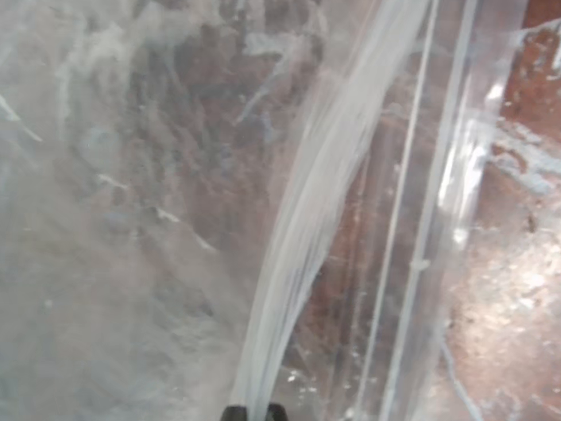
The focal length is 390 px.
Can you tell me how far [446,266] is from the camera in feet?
0.366

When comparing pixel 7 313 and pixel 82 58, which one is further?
pixel 7 313

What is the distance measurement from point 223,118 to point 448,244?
7.4cm

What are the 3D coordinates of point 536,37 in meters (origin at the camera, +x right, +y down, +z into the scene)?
(0.062, -0.040, 0.098)

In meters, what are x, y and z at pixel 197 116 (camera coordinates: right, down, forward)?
(-0.027, -0.028, 0.121)

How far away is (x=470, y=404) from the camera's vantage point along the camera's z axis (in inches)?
4.57

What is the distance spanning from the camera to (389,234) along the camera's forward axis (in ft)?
0.373

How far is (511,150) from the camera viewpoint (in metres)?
0.103

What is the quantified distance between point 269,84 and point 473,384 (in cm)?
10.1

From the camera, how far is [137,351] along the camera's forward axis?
14.2 centimetres

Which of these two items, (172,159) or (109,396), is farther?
(109,396)

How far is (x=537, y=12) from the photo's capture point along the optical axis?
97mm

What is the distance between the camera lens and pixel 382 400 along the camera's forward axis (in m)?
0.122

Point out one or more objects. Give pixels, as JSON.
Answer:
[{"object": "clear crinkly plastic vacuum bag", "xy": [63, 163]}]

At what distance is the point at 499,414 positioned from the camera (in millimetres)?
115

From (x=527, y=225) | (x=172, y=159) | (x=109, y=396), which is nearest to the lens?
(x=527, y=225)

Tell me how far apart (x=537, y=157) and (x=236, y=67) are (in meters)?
0.084

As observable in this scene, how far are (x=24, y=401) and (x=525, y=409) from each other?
18.8 cm
